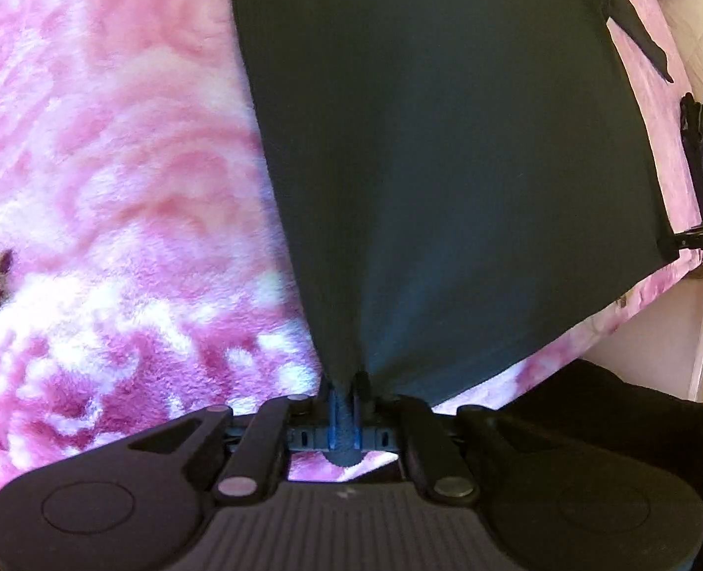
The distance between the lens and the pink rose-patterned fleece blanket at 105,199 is 11.1 centimeters.
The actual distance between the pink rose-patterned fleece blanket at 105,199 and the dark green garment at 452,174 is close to 15.3 centimeters.
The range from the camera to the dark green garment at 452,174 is 17.2 centimeters.
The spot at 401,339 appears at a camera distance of 17.1 centimeters.
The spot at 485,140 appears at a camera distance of 18.0 centimeters.
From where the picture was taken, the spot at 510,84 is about 18.4 centimeters away.
